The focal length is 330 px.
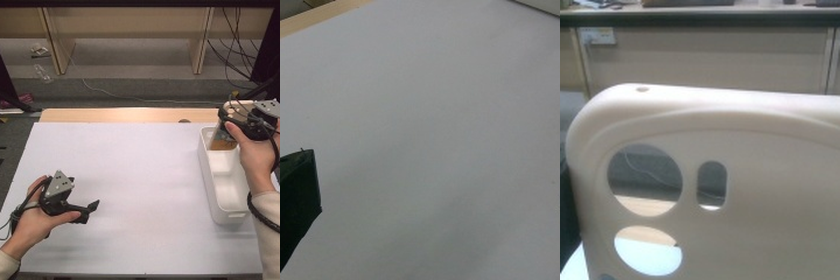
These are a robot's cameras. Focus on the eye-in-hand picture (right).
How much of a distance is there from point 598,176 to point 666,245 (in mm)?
326

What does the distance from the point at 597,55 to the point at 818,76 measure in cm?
107.6

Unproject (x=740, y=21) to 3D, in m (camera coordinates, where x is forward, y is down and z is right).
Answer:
(1.292, -0.468, 0.162)

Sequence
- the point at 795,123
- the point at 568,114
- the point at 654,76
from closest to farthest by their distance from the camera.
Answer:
the point at 795,123 → the point at 654,76 → the point at 568,114

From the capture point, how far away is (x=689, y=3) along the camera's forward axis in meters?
1.56

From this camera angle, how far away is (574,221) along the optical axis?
8.4 cm

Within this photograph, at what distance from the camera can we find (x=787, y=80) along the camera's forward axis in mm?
1533

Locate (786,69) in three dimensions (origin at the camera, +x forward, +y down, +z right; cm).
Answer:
(150.6, -32.7, 39.5)

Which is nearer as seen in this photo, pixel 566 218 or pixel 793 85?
pixel 566 218

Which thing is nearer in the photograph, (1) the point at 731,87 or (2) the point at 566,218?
(2) the point at 566,218

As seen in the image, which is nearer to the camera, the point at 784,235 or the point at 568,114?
the point at 784,235

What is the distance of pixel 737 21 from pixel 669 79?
49.6cm

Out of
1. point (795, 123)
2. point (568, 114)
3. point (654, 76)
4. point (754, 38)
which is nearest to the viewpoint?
point (795, 123)

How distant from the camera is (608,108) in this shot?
0.07m

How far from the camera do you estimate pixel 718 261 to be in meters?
0.08

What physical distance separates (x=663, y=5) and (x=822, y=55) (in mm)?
770

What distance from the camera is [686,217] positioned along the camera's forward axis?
80mm

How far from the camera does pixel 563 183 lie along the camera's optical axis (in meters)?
0.08

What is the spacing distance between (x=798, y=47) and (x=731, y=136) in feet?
4.91

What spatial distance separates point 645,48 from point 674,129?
5.258 ft

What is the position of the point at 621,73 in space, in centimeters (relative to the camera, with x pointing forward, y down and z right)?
(168.1, -34.3, -40.5)

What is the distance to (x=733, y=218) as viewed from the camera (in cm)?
7.8

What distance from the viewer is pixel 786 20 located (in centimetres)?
126.9
